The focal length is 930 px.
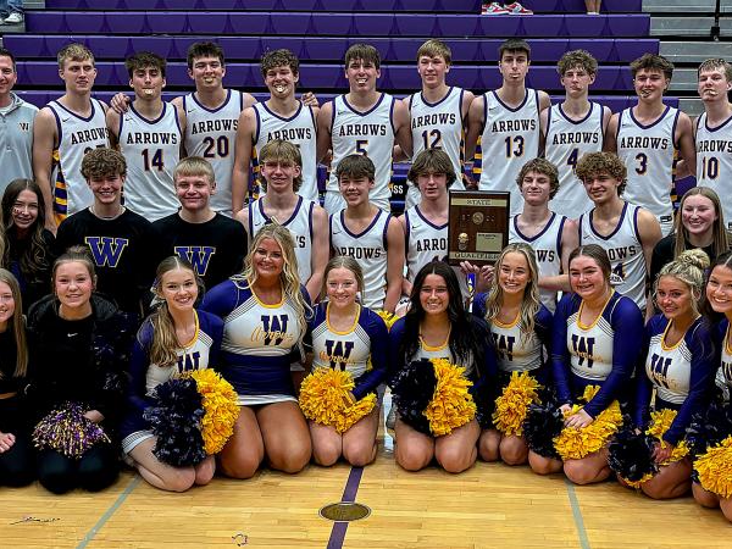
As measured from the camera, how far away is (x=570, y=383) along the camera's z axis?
148 inches

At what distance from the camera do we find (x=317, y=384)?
3.82m

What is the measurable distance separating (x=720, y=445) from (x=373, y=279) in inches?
72.0

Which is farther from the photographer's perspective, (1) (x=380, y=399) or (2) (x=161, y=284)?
(1) (x=380, y=399)

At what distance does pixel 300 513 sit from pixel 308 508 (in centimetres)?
5

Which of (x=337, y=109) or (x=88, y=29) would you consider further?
(x=88, y=29)

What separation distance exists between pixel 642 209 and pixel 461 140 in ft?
4.00

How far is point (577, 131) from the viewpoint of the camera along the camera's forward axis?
5.01m

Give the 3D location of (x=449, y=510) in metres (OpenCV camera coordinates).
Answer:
(0.30, 0.84, 3.33)

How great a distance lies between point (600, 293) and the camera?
369 cm

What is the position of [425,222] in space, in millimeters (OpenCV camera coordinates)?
(277, -242, 4358)

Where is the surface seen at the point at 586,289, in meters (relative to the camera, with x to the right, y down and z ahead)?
(0.87, 0.06, 3.68)

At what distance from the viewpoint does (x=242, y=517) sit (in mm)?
3286

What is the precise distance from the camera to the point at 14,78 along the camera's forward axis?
4698 millimetres

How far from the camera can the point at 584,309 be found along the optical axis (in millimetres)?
3756

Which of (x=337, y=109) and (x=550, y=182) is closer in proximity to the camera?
(x=550, y=182)

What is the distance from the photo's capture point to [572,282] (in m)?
3.70

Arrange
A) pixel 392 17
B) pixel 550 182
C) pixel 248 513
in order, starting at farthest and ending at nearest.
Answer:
pixel 392 17
pixel 550 182
pixel 248 513

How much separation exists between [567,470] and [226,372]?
1.42 meters

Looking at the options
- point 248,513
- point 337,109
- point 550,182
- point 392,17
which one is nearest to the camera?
point 248,513

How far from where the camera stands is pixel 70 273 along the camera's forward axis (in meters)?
3.57

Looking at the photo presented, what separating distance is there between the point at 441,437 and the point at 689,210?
138 centimetres

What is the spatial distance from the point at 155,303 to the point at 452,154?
190cm
